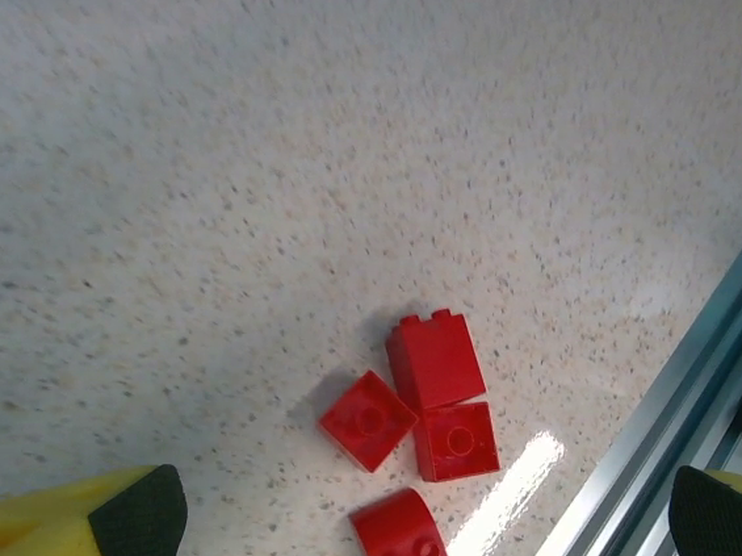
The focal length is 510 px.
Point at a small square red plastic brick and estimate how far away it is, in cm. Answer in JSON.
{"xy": [369, 419], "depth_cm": 21.9}
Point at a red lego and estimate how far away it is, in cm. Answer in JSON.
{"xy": [398, 534], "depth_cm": 21.2}
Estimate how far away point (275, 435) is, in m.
0.229
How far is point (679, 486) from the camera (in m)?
0.091
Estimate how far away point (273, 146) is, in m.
0.271
